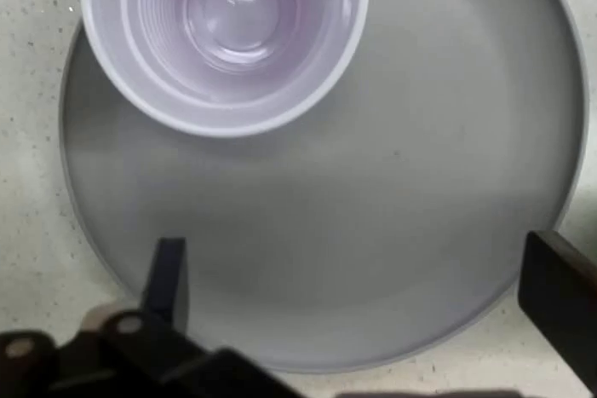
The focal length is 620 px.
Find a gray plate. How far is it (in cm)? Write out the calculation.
Pixel: (355, 216)
Opposite edges: (109, 267), (570, 21)
Span in pixels = sqrt((570 - 109)^2 + (267 - 21)^2) = 523 px
Physical span ≈ 26.8 cm
Distance = focal length * physical span / span in pixels = 620 * 26.8 / 523 = 31.8 cm
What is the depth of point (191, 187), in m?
0.335
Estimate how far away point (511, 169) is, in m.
0.326
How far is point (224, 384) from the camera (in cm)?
9.1
